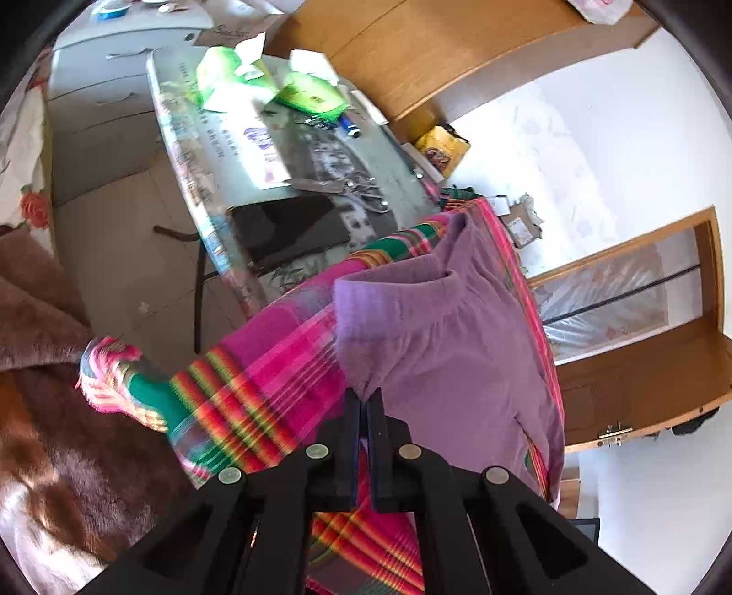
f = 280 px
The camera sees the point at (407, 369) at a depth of 6 inches.
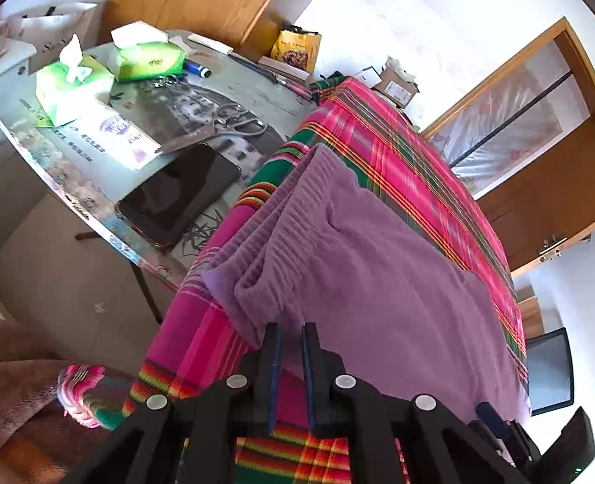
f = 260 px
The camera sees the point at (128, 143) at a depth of 10 inches.
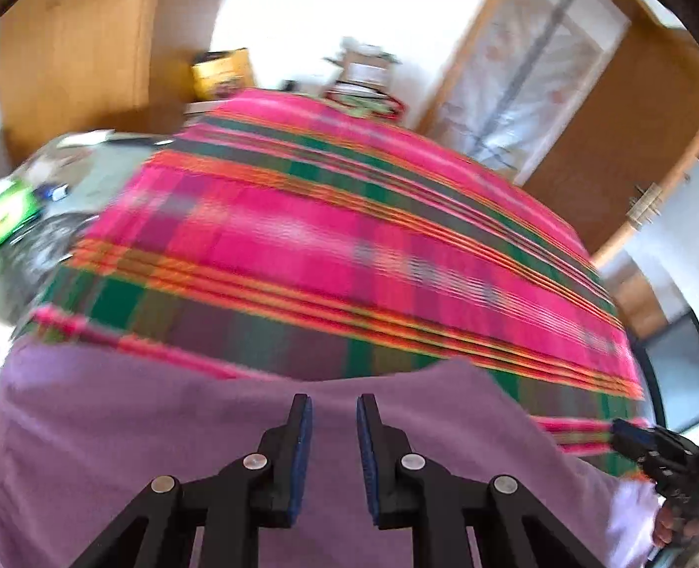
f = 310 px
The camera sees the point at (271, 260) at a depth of 8 inches.
